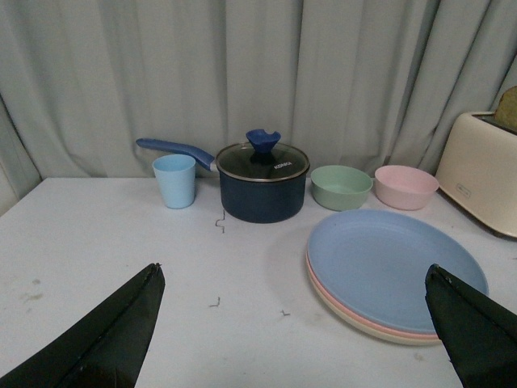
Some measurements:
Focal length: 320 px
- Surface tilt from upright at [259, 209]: 7°
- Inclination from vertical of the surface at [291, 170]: 75°
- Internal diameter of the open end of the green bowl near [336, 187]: 0.116 meters
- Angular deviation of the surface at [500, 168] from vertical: 0°
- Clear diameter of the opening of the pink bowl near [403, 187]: 0.110 meters
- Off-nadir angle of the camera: 61°
